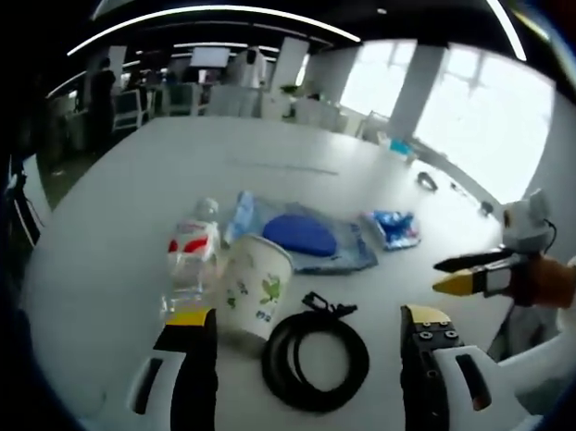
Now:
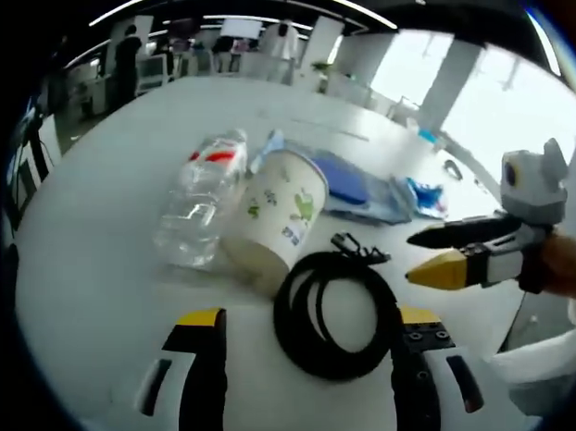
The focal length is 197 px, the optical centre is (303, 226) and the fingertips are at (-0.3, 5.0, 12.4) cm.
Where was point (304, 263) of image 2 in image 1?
[279, 327]
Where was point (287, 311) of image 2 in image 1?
[270, 364]
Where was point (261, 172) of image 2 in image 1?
[232, 259]
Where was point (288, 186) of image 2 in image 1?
[256, 273]
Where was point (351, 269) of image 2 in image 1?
[322, 322]
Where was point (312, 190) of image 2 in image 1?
[278, 270]
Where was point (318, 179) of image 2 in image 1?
[282, 258]
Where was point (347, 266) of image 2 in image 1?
[319, 321]
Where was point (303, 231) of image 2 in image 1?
[273, 308]
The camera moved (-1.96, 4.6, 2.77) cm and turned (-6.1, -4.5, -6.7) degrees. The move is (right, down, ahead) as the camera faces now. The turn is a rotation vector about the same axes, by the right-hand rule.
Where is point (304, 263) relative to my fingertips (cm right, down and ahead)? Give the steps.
Same point in image 1: (279, 327)
Lens distortion: too large to triangulate
Estimated depth ≈ 16.2 cm
Right of the camera = (x - centre x) · depth / focal length = (304 - 303) · 16.2 / 197 = 0.1 cm
Down from the camera = (y - centre y) · depth / focal length = (263 - 226) · 16.2 / 197 = 3.0 cm
Offset = (right, down, depth) - fingertips = (0.1, 3.0, 16.2) - (-0.3, 5.0, 12.4) = (0.4, -2.0, 3.8) cm
Between the fingers? no
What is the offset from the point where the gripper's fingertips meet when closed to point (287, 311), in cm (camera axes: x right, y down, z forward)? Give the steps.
Same point in image 1: (270, 364)
Lens distortion: too large to triangulate
Estimated depth ≈ 13.0 cm
Right of the camera ≈ -1.1 cm
Down from the camera ≈ 6.0 cm
Offset = (right, down, depth) - fingertips = (-1.1, 6.0, 13.0) - (-0.3, 5.0, 12.4) = (-0.8, 1.0, 0.6) cm
Between the fingers? maybe
